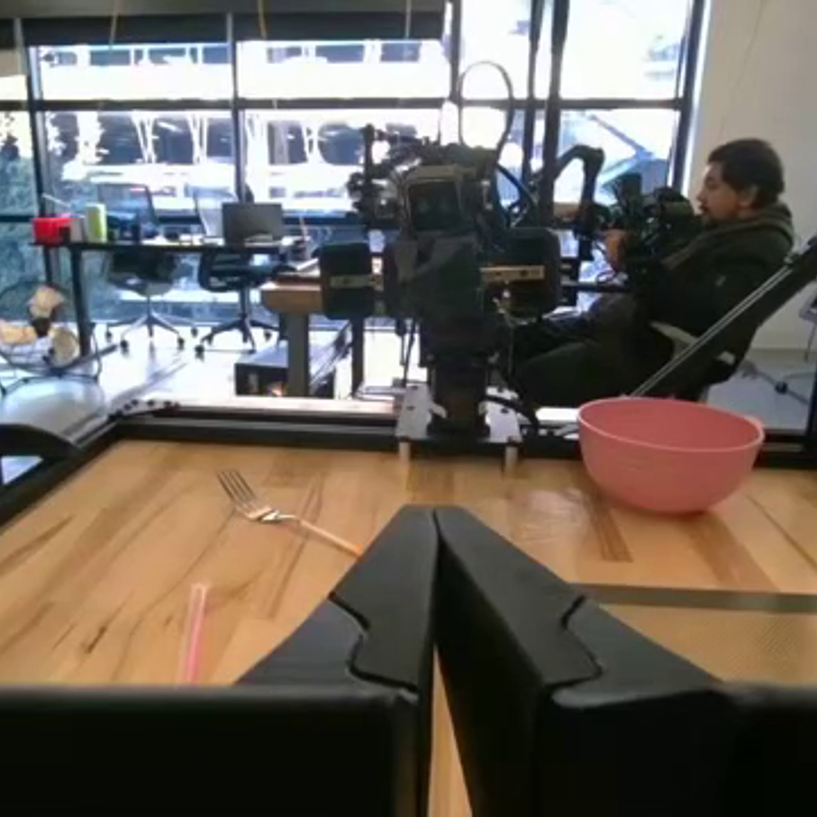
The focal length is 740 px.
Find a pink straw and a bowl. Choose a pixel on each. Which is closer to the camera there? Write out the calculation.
Pink straw: at (198, 588), depth: about 50.4 cm
Bowl: at (668, 450), depth: about 57.8 cm
Depths: 50.4 < 57.8
Closer: pink straw
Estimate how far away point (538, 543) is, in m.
0.574
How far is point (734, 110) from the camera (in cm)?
364.5
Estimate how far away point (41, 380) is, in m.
4.258
